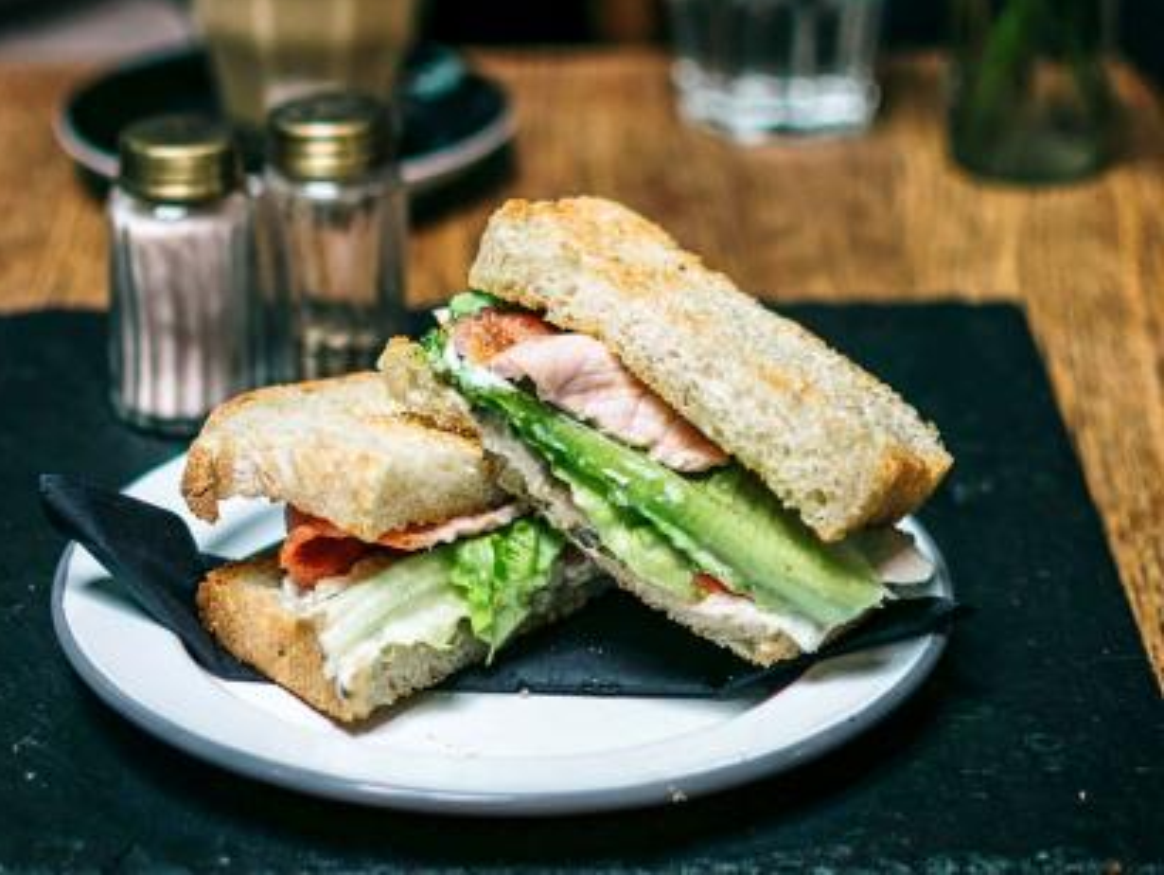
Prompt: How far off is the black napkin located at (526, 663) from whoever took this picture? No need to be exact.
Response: 773 millimeters.

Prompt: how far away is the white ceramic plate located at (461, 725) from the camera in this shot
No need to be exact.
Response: Somewhere near 751 millimeters.

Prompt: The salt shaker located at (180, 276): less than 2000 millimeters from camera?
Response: Yes

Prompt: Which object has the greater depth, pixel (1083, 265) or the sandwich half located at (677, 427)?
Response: Pixel (1083, 265).

